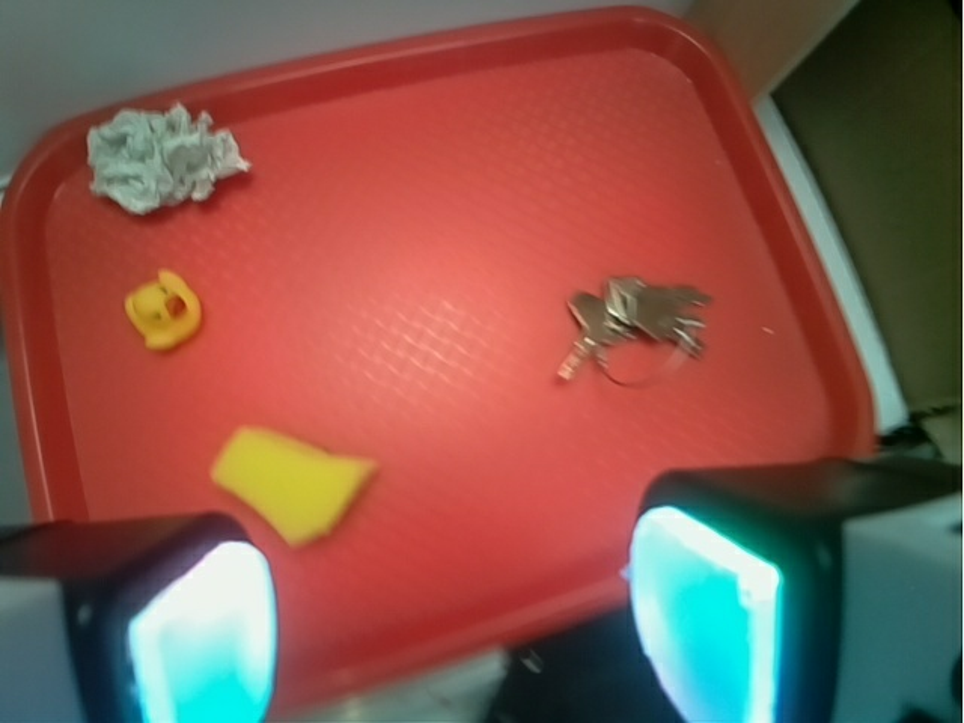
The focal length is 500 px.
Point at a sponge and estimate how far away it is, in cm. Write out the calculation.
Position in the image: (303, 488)
Edge pixels: (235, 434), (344, 512)
Apparent size = √((344 - 235)² + (512 - 434)²) = 134 px
True size ≈ 5.7 cm
Distance from the camera = focal length × true size / apparent size = 500 × 5.7 / 134 = 21.3 cm
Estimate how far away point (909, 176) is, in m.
0.24
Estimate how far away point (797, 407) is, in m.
0.26
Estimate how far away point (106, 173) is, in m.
0.23
